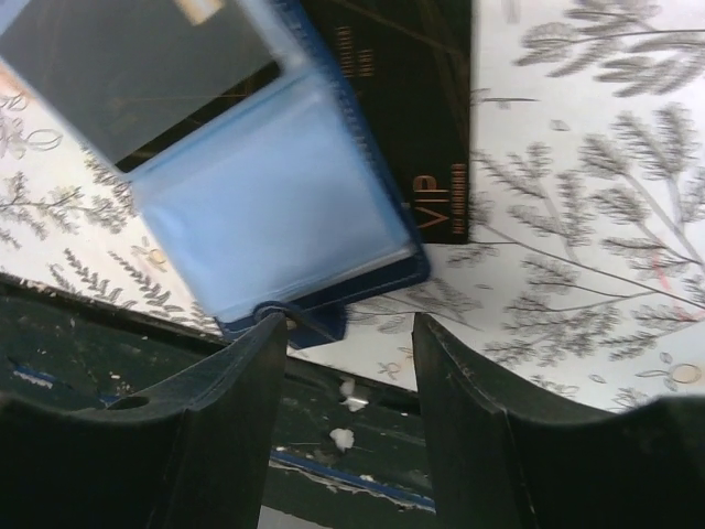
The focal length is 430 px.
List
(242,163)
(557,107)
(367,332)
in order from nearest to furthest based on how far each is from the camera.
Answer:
1. (557,107)
2. (242,163)
3. (367,332)

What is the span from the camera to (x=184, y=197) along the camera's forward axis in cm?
16.4

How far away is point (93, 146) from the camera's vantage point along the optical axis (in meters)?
0.160

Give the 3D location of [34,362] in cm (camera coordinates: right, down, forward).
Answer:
(-21.0, 6.1, 28.2)

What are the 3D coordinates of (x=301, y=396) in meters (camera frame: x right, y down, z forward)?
(-0.027, 0.066, 0.225)

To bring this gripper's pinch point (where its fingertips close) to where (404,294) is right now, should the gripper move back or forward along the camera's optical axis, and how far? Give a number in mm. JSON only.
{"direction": "forward", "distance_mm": 22}

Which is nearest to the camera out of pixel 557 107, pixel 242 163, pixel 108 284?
pixel 557 107

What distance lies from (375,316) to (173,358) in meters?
0.128

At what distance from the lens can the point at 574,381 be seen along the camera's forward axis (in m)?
0.169

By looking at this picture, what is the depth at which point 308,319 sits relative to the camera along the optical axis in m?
0.157

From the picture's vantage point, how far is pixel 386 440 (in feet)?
0.729

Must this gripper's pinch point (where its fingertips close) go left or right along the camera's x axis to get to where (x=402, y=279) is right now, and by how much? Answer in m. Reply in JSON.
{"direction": "right", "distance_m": 0.020}

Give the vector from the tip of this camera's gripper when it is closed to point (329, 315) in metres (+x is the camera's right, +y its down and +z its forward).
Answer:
(-0.008, -0.001, 0.026)

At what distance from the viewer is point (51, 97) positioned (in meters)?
0.148

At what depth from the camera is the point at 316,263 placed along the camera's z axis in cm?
16.2

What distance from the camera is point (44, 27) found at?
131 mm

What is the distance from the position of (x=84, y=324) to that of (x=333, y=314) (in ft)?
0.541

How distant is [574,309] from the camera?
154mm

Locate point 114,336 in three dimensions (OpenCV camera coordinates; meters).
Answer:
(-0.137, 0.039, 0.246)

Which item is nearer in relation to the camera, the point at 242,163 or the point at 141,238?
the point at 242,163

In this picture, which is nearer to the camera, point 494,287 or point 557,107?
point 557,107

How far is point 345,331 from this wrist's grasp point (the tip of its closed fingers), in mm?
30

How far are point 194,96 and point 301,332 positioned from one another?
89 mm

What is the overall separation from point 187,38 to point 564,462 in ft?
0.452

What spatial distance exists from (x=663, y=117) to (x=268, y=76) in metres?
0.113

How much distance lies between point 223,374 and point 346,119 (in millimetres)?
86

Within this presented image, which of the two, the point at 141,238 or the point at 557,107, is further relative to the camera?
the point at 141,238
